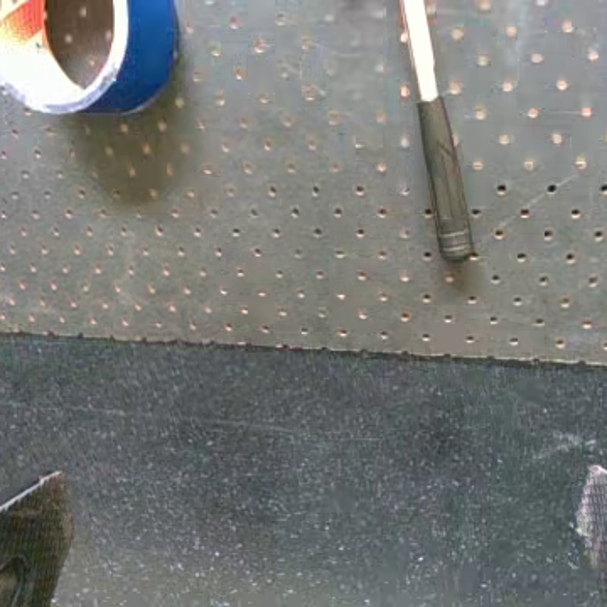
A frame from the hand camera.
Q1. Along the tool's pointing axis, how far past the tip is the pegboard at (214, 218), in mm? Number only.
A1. 253

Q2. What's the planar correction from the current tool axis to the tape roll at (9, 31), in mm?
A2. left 172, then up 66

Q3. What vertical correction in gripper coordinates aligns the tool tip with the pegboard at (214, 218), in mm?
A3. down 39

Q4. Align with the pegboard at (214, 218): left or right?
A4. left

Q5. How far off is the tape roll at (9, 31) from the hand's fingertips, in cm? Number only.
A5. 30.8

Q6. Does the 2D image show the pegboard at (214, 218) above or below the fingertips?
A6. above

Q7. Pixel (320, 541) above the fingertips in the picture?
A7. no

